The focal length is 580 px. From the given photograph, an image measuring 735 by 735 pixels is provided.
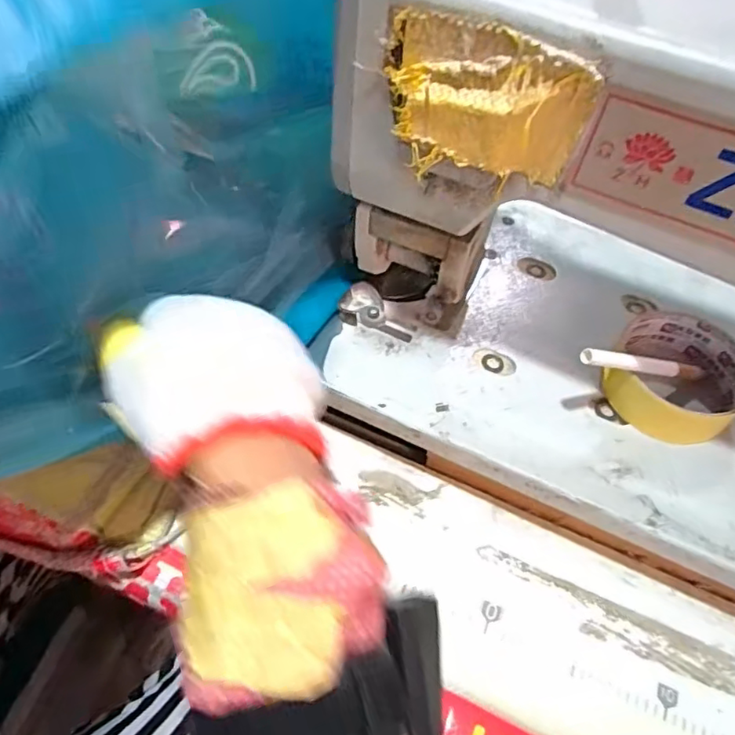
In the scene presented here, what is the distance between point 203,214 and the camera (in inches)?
14.34

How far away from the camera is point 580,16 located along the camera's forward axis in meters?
0.224

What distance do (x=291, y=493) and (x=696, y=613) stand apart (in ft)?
0.931

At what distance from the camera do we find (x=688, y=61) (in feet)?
0.707

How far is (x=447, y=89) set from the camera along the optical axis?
0.820ft

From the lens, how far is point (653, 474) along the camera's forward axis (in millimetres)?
334

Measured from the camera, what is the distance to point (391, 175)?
0.307m

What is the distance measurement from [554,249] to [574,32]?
0.235 metres

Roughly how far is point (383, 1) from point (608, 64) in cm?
9.4

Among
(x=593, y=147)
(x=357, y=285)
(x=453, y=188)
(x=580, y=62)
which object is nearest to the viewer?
(x=580, y=62)

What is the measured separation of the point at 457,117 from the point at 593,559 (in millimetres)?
268

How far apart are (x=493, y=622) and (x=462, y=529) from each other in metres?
0.056

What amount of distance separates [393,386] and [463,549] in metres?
0.108

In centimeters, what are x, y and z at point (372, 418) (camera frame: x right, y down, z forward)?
(0.3, 3.1, 35.6)

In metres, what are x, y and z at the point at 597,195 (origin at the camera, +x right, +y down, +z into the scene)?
(0.102, -0.076, 0.262)

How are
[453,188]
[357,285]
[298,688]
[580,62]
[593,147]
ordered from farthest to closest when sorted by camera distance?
[357,285] > [453,188] > [593,147] > [580,62] > [298,688]

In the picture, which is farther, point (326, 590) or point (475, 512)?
point (475, 512)

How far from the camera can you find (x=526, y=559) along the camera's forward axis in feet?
1.158

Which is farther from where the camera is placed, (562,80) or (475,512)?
(475,512)

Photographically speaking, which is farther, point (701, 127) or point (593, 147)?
point (593, 147)

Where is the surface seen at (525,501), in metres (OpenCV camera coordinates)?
(0.103, 0.087, 0.377)

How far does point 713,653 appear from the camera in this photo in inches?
12.96

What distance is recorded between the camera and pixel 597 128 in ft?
0.795
